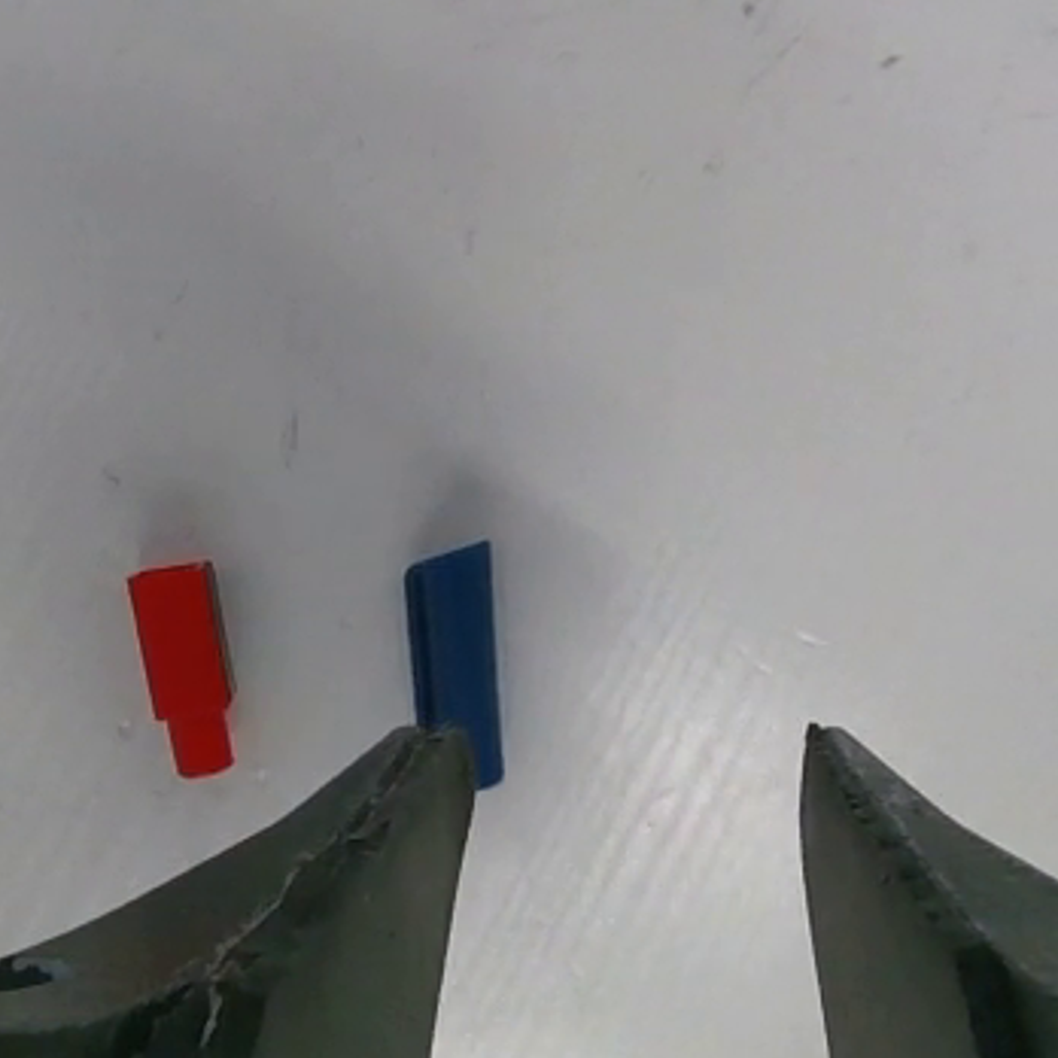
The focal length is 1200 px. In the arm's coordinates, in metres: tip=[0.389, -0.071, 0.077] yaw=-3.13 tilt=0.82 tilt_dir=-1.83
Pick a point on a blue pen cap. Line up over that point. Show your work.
Blue pen cap: at (457, 658)
Going straight down, the gripper lands at: (536, 681)
Error right in the image ≈ -0.014 m
Error up in the image ≈ 0.005 m
Image right, in the arm's axes = (cos(yaw), sin(yaw)) = (cos(-3.13), sin(-3.13)) = (-1.000, -0.012)
Image up, in the arm's axes = (-sin(yaw), cos(yaw)) = (0.012, -1.000)
Move = error right × image right + error up × image up = -0.014 × (-1.000, -0.012) + 0.005 × (0.012, -1.000) = (0.014, -0.005) m
New position = tip + move = (0.389, -0.071) + (0.014, -0.005) = (0.403, -0.076) m
Length of the move = √(0.014² + (-0.005)²) = 0.015 m
Lined up to begin with (within 0.02 m)? 0.015 < 0.02, so yes
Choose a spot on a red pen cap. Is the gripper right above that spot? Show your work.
Red pen cap: at (177, 664)
Going straight down, the gripper lands at: (536, 681)
Error right in the image ≈ -0.058 m
Error up in the image ≈ 0.007 m
Image right, in the arm's axes = (cos(yaw), sin(yaw)) = (cos(-3.13), sin(-3.13)) = (-1.000, -0.012)
Image up, in the arm's axes = (-sin(yaw), cos(yaw)) = (0.012, -1.000)
Move = error right × image right + error up × image up = -0.058 × (-1.000, -0.012) + 0.007 × (0.012, -1.000) = (0.058, -0.006) m
New position = tip + move = (0.389, -0.071) + (0.058, -0.006) = (0.447, -0.077) m
Length of the move = √(0.058² + (-0.006)²) = 0.058 m
Lined up (within 0.02 m)? 0.058 ≥ 0.02, so no
